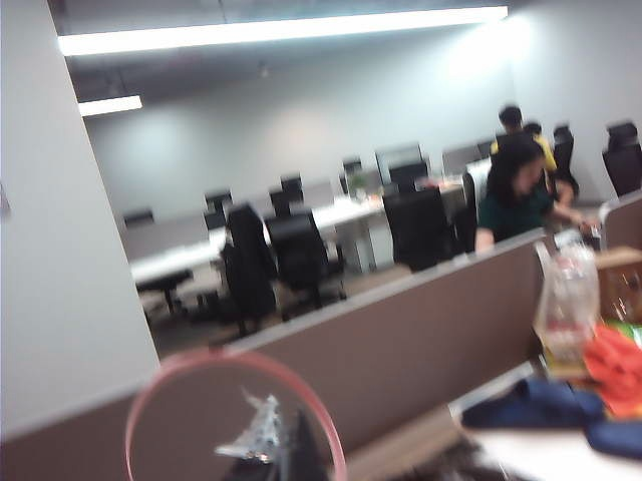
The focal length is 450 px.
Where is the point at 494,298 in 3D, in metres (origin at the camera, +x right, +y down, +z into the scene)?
(0.377, 0.129, 1.046)

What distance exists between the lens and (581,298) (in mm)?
1042

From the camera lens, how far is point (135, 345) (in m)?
2.37

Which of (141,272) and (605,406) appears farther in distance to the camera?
(141,272)

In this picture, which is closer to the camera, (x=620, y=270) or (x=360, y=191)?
(x=620, y=270)

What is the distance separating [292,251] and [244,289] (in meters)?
0.77

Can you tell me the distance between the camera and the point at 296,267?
12.544 feet

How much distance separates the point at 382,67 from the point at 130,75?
2.97 m

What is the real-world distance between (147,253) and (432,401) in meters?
3.66

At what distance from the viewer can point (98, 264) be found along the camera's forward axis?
2.21 m

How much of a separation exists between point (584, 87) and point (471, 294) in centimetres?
460.1

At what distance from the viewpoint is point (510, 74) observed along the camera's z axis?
18.194 feet

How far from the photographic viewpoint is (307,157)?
5645 millimetres

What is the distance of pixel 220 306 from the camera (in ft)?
10.77

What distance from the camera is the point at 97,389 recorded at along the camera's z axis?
6.978 ft

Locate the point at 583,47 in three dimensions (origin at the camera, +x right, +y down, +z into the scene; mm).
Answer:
(2548, -1956, 4591)
